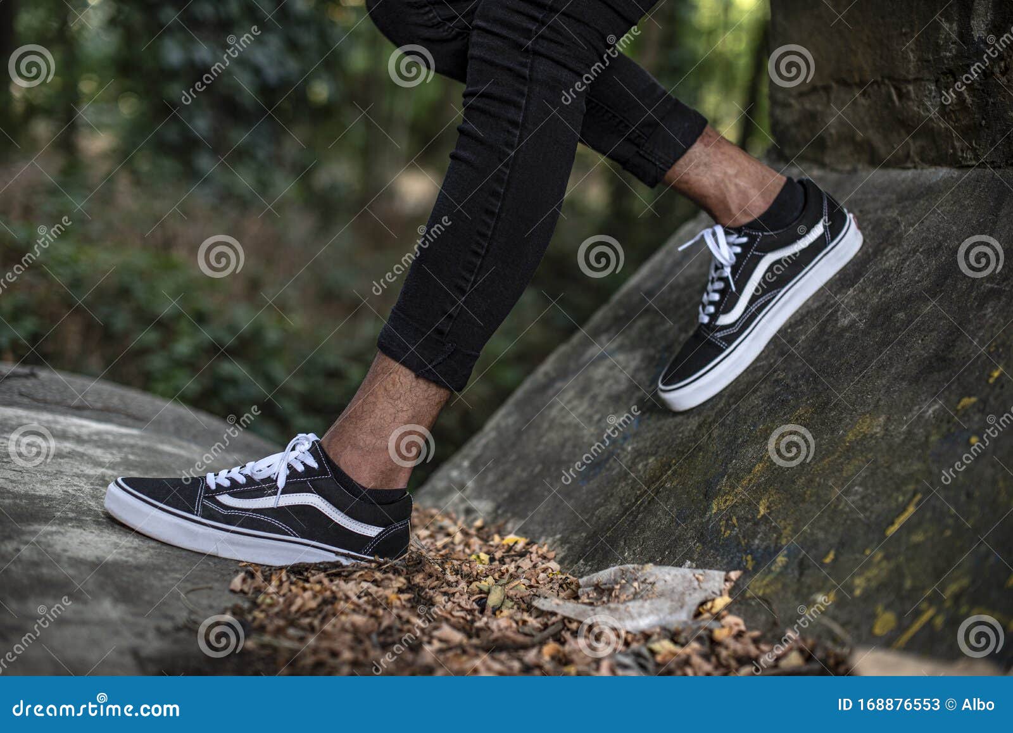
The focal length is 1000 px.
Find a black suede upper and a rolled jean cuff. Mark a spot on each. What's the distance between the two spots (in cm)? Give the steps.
Black suede upper: at (291, 515), depth ≈ 94.3 cm
Rolled jean cuff: at (425, 352), depth ≈ 90.8 cm
Gap across the image ≈ 20.1 cm
Depth gap = 94.3 − 90.8 = 3.5 cm
Total distance = √(gap across the image² + depth gap²) = √(20.1² + 3.5²) = 20.4 cm
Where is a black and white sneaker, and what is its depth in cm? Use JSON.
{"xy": [270, 509], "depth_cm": 94.7}
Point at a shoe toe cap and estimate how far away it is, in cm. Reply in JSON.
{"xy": [165, 490], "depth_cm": 96.0}
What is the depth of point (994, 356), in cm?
85.2
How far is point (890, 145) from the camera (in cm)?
123.2
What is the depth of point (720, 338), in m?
1.07
